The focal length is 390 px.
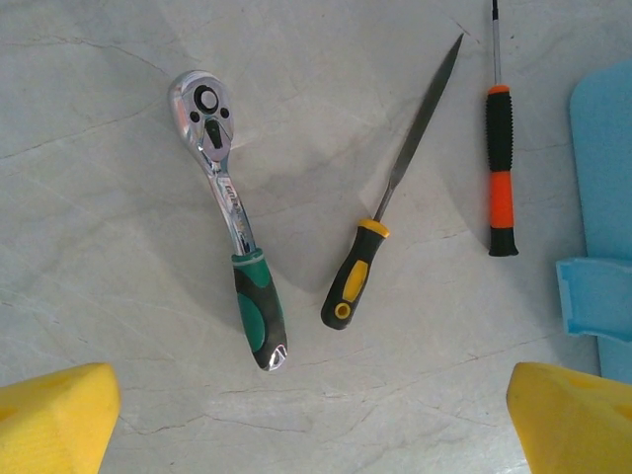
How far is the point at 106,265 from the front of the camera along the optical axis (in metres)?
0.197

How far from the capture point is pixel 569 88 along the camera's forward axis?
0.747 feet

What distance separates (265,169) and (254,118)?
0.027 m

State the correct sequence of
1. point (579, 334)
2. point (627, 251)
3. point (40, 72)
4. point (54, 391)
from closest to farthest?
point (54, 391) → point (40, 72) → point (627, 251) → point (579, 334)

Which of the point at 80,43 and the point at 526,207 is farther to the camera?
the point at 526,207

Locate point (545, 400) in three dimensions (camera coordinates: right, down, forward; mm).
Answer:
(49, 34, 80)

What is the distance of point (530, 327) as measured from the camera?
24.4 cm

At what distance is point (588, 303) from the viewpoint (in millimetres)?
227

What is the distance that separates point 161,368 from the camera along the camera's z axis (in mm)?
208

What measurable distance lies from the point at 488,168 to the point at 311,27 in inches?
4.98

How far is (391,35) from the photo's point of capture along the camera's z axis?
0.206 meters

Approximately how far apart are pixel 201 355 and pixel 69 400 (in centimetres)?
13.9

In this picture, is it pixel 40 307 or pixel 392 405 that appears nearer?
pixel 40 307

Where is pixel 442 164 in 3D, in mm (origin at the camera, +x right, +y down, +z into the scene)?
(76, -42, 220)

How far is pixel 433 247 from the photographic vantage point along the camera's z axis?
226 mm

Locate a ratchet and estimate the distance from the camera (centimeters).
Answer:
[232, 212], 19.0 centimeters

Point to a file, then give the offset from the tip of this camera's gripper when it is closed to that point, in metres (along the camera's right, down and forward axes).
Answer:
[380,222], offset (0.039, -0.044, 0.125)

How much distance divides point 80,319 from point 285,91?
158 mm

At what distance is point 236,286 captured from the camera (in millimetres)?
193
